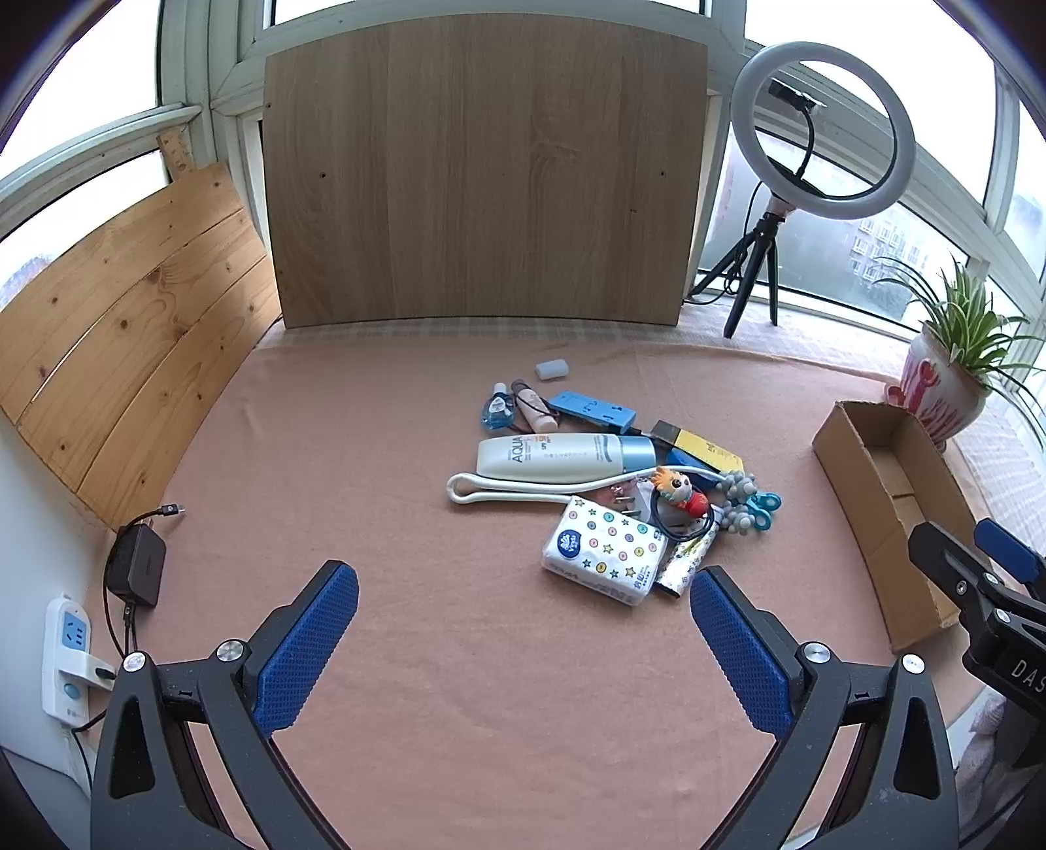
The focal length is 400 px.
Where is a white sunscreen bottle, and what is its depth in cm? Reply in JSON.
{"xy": [563, 456], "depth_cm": 31.0}
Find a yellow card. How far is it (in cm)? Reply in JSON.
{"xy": [707, 448], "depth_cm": 34.4}
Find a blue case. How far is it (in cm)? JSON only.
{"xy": [592, 409], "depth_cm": 36.4}
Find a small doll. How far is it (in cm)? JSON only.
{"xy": [680, 491], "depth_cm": 27.0}
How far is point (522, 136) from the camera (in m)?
0.35
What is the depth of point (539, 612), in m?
0.25
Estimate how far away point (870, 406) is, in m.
0.33
